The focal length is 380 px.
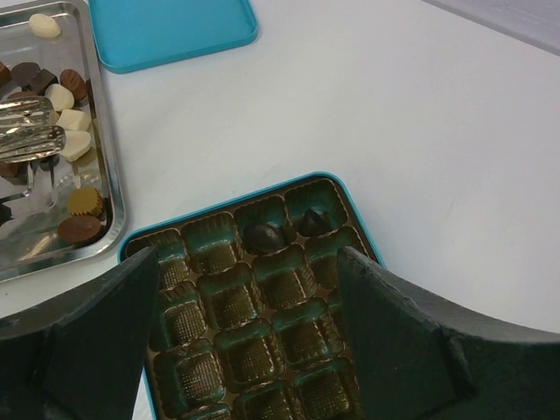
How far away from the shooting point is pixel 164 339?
29.1 centimetres

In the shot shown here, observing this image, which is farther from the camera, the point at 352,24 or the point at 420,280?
the point at 352,24

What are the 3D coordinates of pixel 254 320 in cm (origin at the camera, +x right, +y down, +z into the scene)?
(-2.1, 8.8, 30.0)

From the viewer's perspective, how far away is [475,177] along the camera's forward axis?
1.248 feet

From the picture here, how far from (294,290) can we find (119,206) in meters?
0.174

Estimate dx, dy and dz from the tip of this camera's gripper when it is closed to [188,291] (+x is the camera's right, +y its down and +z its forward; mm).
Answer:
(-61, 49, 152)

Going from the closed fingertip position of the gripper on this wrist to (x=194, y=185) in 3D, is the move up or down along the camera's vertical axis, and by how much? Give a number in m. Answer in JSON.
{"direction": "up", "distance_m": 0.041}

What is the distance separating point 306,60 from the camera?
432 millimetres

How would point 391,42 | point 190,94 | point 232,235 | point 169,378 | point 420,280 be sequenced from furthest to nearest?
point 391,42 → point 190,94 → point 420,280 → point 232,235 → point 169,378

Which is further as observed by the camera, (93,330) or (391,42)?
(391,42)

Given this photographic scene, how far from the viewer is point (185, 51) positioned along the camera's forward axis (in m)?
0.423

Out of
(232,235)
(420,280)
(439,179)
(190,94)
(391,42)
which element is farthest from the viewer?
(391,42)

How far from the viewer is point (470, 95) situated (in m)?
0.422

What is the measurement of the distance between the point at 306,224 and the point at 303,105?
0.152m

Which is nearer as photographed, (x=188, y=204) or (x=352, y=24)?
(x=188, y=204)

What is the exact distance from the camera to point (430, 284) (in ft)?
1.094

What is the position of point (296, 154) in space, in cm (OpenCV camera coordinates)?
(1.5, -5.5, 38.0)

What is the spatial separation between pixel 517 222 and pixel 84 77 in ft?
1.524

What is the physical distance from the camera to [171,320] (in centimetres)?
29.8

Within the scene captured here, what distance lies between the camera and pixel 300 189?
0.309 m

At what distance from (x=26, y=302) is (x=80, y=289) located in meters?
0.274

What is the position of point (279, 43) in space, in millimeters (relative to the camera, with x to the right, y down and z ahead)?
(-1, -194, 441)

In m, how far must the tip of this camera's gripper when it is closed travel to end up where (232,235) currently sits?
0.158

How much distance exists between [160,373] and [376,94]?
1.123 ft

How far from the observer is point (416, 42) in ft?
1.485

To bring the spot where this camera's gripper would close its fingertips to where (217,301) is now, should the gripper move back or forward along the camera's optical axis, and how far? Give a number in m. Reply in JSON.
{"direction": "forward", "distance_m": 0.157}

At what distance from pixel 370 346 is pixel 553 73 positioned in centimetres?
47.2
